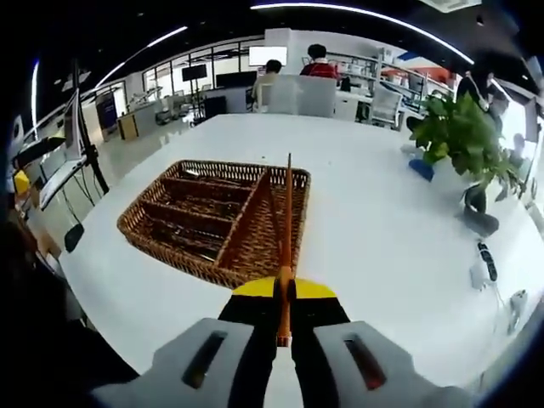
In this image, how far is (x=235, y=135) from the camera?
2.275ft

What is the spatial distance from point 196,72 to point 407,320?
14.837ft

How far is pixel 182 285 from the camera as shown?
0.725 feet

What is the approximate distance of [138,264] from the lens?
23.4cm

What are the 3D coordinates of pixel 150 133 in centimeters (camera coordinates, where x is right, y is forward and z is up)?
(-356.7, 369.0, 174.4)

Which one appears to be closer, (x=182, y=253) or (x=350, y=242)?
(x=182, y=253)

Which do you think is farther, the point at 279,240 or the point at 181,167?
the point at 181,167

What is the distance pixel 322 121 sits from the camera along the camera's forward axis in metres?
0.885

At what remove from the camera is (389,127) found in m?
2.249

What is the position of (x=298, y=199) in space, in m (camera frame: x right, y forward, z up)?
(0.037, 0.368, -0.003)

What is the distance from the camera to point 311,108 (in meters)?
1.078

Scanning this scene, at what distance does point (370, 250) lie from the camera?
281mm

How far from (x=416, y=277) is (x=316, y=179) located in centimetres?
32.0

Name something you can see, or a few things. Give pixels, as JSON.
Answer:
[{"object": "thin utensil", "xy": [288, 229]}]

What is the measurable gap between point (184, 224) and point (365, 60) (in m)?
4.855

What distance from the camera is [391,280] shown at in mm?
231

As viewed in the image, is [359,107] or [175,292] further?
[359,107]

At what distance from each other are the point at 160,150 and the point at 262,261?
0.685 meters
